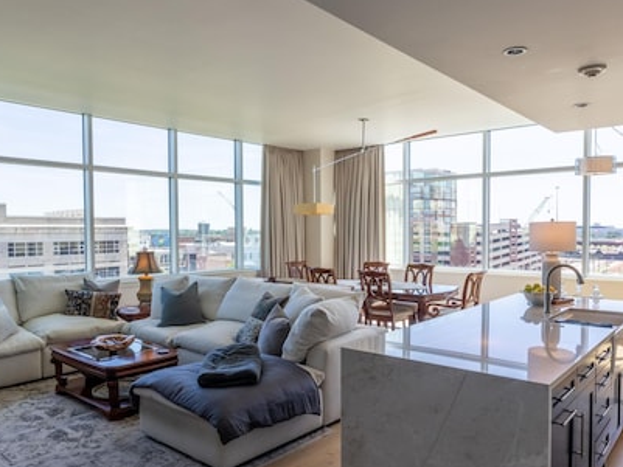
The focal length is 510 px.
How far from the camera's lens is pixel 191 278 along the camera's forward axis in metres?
6.11

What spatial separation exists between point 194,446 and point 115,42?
2996 mm

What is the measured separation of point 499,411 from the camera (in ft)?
6.59

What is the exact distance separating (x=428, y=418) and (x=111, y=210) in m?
5.69

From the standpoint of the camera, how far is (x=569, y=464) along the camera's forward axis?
2212mm

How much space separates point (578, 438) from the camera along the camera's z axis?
7.54 feet

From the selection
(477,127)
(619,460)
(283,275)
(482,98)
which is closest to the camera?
(619,460)

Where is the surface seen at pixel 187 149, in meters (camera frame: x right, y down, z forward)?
(-1.89, -1.27, 7.75)

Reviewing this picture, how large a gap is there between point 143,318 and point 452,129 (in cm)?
495

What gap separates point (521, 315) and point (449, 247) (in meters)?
5.15

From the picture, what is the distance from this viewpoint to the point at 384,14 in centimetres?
246

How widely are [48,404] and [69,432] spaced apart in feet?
2.32

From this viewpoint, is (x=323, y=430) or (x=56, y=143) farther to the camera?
(x=56, y=143)

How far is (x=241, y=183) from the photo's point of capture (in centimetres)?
849

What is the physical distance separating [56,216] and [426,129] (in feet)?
16.7

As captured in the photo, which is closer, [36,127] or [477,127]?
[36,127]

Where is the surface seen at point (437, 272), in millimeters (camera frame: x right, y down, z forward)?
(2004, 626, 8159)

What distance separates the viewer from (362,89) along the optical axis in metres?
5.25

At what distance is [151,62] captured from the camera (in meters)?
4.41

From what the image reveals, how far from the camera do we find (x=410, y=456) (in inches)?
89.0

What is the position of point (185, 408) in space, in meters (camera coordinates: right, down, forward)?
(-0.74, 1.04, 2.96)

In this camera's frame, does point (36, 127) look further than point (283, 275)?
No

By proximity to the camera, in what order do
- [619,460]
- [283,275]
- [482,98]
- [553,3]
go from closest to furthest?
1. [553,3]
2. [619,460]
3. [482,98]
4. [283,275]
